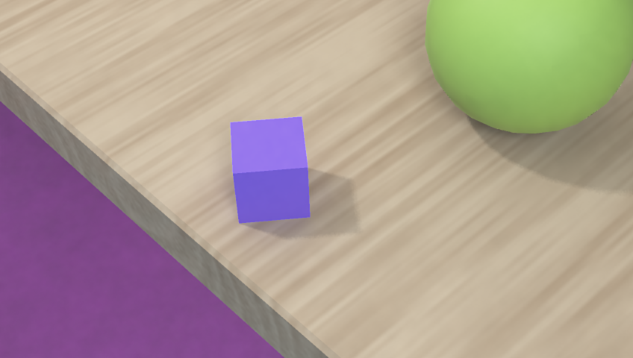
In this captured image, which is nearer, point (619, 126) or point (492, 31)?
point (492, 31)

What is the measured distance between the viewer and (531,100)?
0.371 m

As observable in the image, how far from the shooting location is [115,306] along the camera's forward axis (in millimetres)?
1408

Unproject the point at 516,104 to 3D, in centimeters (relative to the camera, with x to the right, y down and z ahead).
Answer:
(7.3, -2.7, 37.3)

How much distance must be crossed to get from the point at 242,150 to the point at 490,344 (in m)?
0.111

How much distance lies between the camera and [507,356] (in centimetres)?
34.0

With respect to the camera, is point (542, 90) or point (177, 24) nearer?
point (542, 90)

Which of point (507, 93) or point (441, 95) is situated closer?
point (507, 93)

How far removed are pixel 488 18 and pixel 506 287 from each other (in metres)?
0.095

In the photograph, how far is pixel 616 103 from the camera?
423 mm

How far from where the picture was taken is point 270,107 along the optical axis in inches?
16.81

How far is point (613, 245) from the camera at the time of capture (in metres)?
0.371

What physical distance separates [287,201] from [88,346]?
105.0 cm

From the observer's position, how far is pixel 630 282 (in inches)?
14.15

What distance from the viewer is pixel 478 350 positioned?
34.1 cm

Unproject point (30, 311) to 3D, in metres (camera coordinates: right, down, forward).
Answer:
(-0.390, 0.181, 1.405)

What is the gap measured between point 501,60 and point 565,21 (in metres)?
0.026

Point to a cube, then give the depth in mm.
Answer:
(270, 169), 365 mm
